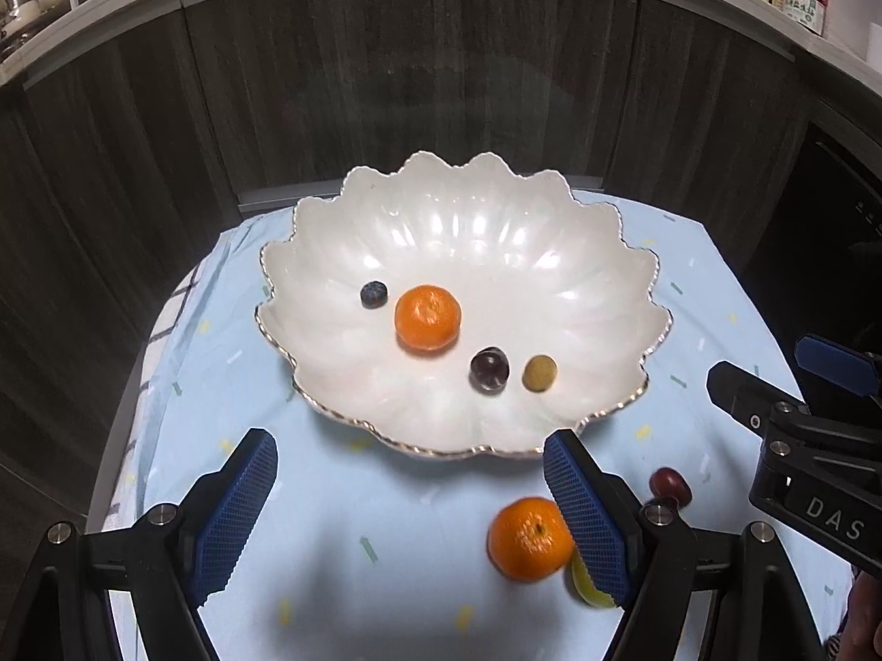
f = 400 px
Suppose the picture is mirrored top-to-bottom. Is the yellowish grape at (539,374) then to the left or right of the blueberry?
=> right
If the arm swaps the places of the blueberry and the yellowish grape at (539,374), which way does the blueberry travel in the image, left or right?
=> right
